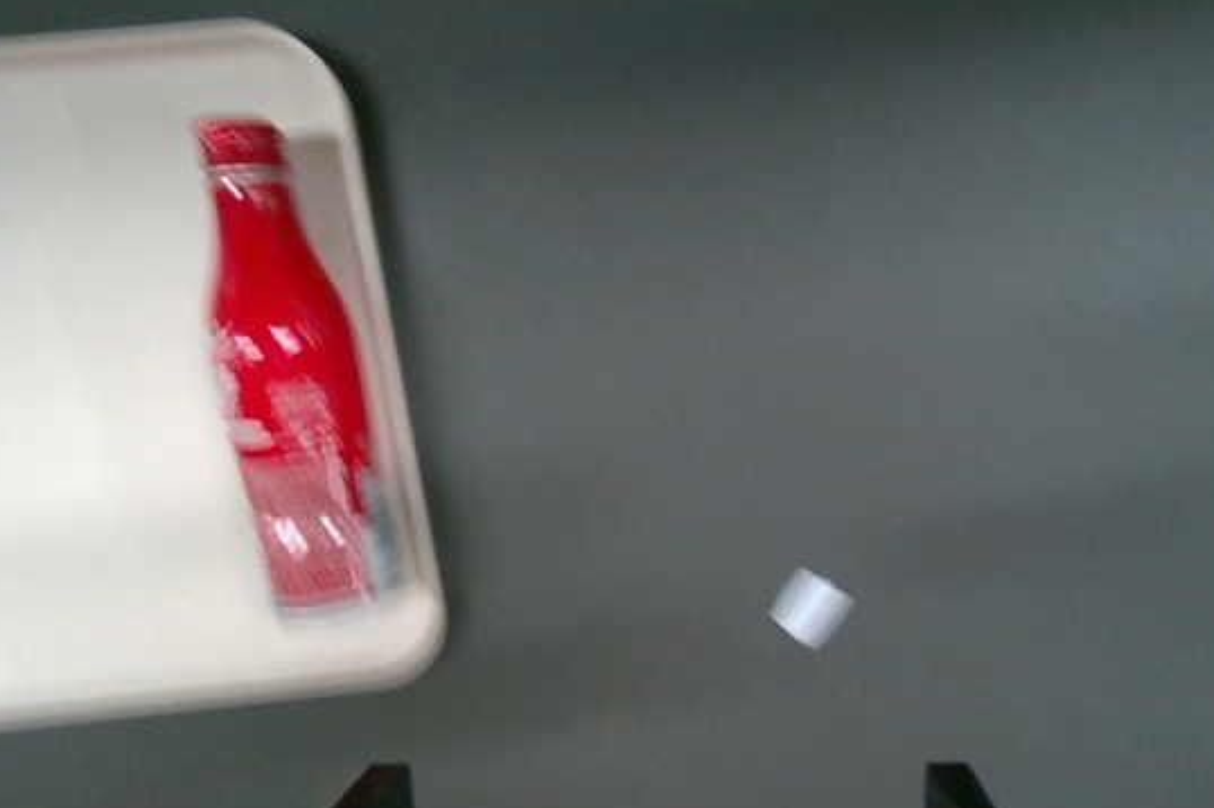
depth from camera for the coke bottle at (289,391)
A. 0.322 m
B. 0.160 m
A
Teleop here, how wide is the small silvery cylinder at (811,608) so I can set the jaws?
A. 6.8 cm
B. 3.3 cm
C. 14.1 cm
B
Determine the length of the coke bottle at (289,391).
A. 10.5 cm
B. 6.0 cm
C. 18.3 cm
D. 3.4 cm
C
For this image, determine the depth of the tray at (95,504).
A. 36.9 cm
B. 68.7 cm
A
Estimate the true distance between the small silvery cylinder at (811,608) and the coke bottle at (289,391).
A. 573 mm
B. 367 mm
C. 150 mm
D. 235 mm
D
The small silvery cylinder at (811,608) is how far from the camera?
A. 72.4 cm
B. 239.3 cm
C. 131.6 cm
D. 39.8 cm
D
